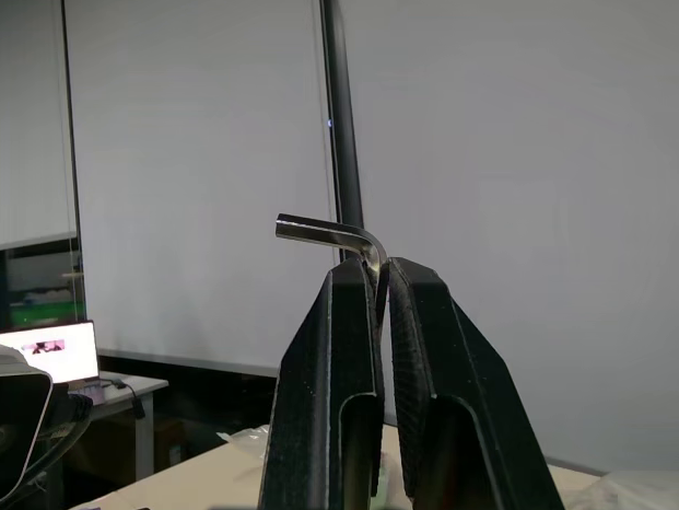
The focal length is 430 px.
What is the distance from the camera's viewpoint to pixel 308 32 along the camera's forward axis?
3.130ft

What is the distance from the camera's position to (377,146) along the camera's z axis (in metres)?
0.857

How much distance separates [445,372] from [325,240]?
1.97 inches

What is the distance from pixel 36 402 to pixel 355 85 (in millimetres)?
841

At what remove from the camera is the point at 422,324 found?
0.231 feet

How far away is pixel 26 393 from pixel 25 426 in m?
0.012

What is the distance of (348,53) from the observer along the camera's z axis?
88.2 cm

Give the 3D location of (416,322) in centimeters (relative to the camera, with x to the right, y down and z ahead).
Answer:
(1.3, 1.1, 7.1)

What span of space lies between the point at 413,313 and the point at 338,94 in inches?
35.75

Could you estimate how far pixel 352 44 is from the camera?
2.874 ft

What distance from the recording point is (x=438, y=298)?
75 millimetres

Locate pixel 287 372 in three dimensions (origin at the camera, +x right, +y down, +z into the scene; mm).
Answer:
(-8, 18, 66)

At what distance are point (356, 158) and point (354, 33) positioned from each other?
0.822 feet

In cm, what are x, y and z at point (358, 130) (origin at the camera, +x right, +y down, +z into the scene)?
(3.7, -25.3, 88.1)

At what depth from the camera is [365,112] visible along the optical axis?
2.852 feet

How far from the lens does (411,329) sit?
72 mm

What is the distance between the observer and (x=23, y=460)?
0.480ft

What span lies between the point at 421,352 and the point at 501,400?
13mm
